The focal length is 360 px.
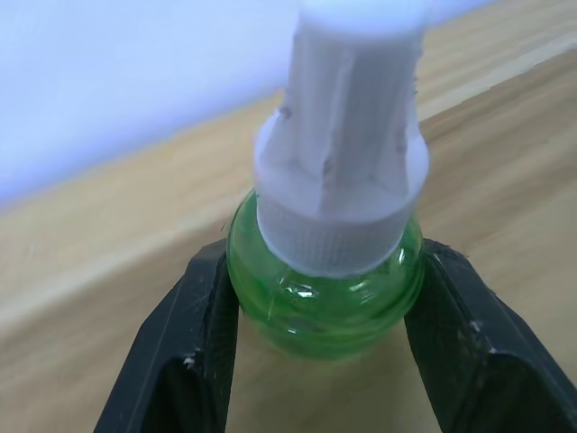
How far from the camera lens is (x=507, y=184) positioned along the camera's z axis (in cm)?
14.5

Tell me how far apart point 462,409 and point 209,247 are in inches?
2.31

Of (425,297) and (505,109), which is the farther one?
(505,109)

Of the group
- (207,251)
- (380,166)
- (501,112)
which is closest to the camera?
(380,166)

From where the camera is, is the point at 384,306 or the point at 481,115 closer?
the point at 384,306

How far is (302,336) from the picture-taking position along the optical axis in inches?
2.74

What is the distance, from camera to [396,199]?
0.185 ft

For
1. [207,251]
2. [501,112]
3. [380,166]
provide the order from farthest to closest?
[501,112], [207,251], [380,166]

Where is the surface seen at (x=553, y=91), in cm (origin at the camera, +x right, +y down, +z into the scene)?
(13.6, -6.3, 18.0)

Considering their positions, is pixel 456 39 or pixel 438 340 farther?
pixel 456 39

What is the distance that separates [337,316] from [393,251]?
0.054ft

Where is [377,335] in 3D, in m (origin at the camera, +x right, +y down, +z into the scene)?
(0.018, 0.024, 0.072)

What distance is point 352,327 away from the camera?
0.069 metres

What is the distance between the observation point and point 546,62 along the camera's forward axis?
197 millimetres

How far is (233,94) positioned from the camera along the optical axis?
194 mm

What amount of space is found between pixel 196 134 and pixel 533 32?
218 millimetres

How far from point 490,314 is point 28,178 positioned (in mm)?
184

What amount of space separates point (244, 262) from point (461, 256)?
0.045 meters

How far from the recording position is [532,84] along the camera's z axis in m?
0.186

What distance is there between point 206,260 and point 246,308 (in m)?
0.013

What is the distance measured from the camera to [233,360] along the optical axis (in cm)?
7.8

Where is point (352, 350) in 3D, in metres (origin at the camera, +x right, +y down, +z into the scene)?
(0.013, 0.028, 0.074)

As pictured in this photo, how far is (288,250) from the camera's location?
6.2 cm
